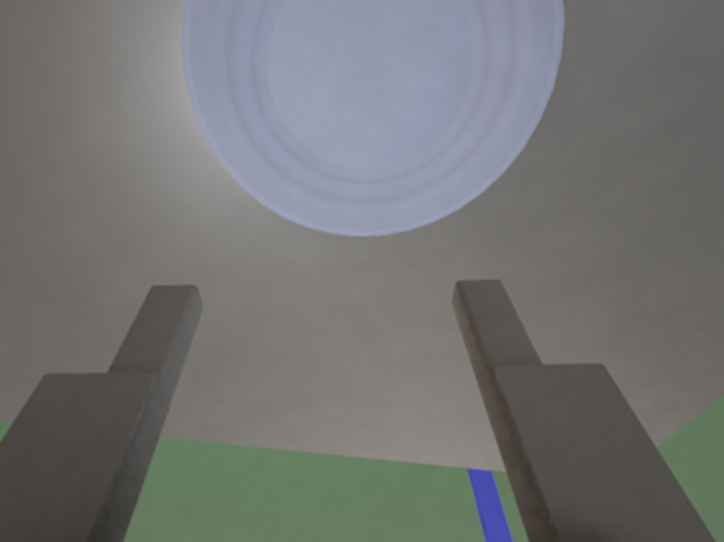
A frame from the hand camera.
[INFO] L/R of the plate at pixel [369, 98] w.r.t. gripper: right
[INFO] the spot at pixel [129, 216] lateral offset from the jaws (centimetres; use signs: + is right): -18.3
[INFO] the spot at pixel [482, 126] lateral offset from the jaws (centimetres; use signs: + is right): 11.7
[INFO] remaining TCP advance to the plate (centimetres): 24.9
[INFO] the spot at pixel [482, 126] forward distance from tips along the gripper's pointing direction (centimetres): 24.3
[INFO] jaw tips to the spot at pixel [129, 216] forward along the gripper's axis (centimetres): 25.3
